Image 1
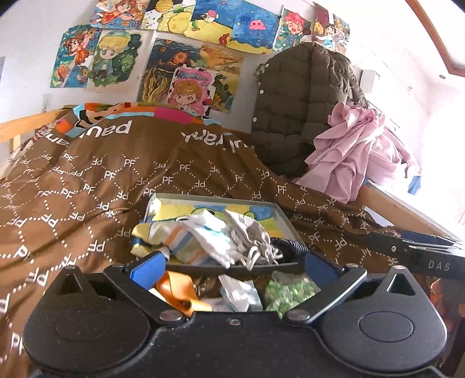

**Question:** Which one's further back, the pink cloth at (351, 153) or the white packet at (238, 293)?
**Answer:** the pink cloth

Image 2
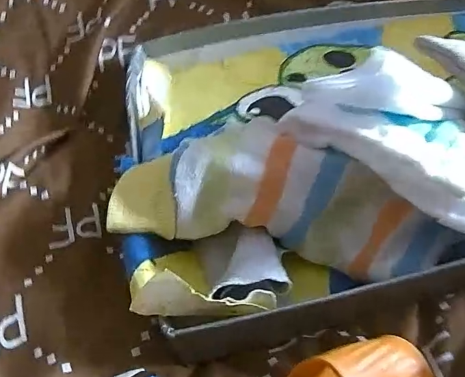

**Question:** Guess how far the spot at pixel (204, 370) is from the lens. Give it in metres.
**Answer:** 0.22 metres

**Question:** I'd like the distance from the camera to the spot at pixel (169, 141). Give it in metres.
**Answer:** 0.33 metres

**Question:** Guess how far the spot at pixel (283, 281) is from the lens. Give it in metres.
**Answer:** 0.22 metres

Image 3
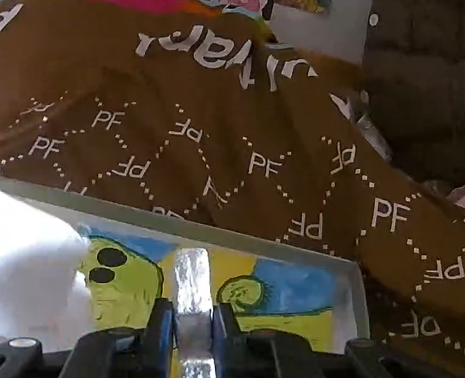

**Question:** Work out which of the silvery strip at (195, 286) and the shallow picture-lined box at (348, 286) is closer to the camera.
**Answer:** the silvery strip

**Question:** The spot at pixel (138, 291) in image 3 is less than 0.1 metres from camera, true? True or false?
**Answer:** false

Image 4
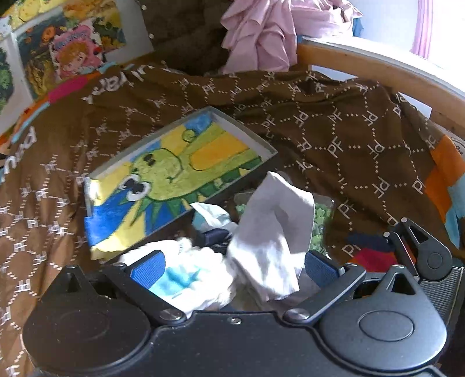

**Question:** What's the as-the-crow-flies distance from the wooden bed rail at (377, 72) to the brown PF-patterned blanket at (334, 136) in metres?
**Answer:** 0.22 metres

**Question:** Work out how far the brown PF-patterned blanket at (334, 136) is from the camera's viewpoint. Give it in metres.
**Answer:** 0.35 metres

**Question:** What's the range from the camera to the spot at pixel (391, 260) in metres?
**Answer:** 0.24 metres

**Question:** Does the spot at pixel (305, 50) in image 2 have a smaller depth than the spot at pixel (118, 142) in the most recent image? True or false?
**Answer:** true

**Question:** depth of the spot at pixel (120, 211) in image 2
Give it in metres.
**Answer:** 0.23 metres

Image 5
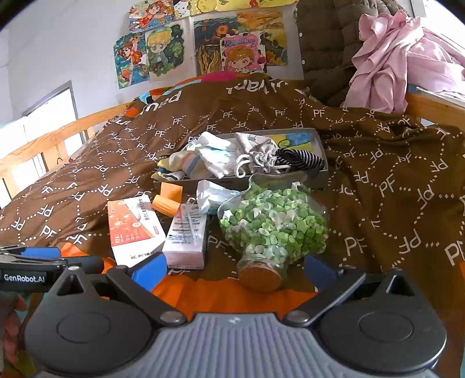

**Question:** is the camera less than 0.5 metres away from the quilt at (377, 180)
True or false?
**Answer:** true

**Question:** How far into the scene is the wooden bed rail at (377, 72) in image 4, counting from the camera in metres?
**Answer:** 0.34 metres

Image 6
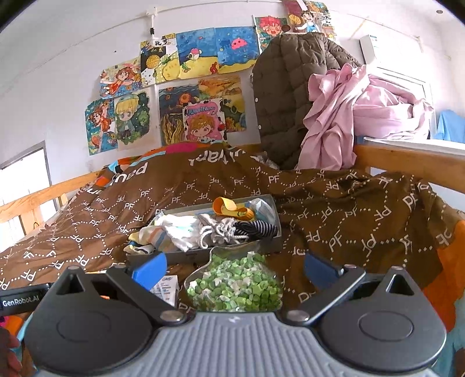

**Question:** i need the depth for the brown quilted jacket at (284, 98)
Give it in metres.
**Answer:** 0.81 metres

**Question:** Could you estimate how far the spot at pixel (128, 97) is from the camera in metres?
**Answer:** 1.14 metres

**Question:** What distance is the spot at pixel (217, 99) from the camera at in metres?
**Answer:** 1.19 metres

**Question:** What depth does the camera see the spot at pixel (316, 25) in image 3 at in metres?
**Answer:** 0.95 metres

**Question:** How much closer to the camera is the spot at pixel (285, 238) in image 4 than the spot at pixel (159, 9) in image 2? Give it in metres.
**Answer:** 0.19 metres

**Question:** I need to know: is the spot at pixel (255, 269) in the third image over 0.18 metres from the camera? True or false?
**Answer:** true

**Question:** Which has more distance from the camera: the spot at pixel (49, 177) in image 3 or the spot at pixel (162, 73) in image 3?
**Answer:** the spot at pixel (162, 73) in image 3

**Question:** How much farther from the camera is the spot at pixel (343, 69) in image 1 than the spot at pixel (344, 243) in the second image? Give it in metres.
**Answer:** 0.49 metres

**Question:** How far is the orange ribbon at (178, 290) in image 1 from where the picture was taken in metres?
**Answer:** 0.29 metres

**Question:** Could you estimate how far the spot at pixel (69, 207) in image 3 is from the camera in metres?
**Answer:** 0.38 metres

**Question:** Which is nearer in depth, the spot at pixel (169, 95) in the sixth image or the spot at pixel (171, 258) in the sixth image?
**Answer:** the spot at pixel (171, 258) in the sixth image

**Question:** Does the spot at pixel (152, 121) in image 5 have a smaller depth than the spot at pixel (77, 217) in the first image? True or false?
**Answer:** false

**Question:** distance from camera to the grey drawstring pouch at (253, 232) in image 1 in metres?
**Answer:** 0.44 metres

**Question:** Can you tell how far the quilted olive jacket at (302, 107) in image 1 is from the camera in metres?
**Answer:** 0.80 metres

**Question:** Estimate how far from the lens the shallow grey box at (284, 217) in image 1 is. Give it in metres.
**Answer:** 0.57 metres

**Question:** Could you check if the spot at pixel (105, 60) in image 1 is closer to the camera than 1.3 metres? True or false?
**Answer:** true

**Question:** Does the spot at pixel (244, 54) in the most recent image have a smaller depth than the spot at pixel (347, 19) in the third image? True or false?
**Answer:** false

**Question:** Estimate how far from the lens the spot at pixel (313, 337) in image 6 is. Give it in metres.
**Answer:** 0.05 metres

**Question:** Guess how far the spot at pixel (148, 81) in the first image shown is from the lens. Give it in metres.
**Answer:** 0.94 metres

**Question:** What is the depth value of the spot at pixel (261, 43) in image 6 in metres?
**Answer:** 1.10 metres

